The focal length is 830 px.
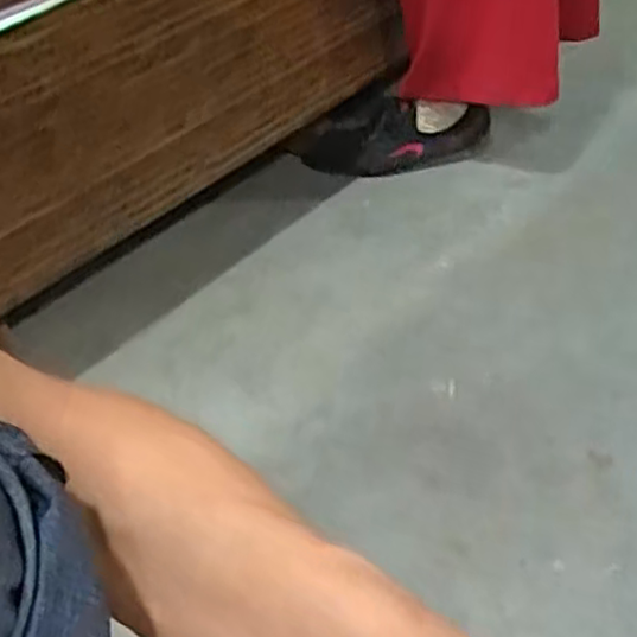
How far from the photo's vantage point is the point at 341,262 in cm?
99.1

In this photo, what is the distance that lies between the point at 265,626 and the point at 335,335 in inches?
23.53

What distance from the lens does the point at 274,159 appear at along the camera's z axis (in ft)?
4.02

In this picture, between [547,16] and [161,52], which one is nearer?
[161,52]

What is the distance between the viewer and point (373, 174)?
1145mm

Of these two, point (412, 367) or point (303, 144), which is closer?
point (412, 367)

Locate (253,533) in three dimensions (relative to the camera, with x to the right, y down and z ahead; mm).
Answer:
(-22, 71, 278)

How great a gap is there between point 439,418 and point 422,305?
0.519 feet

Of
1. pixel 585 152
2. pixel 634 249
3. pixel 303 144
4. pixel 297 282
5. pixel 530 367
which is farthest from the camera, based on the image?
pixel 303 144

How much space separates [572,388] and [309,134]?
638 mm

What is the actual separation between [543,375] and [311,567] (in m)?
0.55

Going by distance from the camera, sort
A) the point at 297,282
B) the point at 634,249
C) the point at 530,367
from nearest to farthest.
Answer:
the point at 530,367, the point at 634,249, the point at 297,282

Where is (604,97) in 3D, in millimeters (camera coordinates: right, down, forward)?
(366, -283, 1067)

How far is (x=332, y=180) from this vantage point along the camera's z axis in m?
1.20

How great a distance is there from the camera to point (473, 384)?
0.77m

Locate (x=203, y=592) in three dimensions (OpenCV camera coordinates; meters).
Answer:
(-0.038, 0.091, 0.280)

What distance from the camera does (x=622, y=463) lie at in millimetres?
672

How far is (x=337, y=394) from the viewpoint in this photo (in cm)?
77.1

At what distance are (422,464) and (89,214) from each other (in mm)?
403

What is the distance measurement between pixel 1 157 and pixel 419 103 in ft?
1.85

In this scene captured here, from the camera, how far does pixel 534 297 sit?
33.47 inches

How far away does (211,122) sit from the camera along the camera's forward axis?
89.7 cm

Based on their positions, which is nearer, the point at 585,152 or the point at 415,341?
the point at 415,341
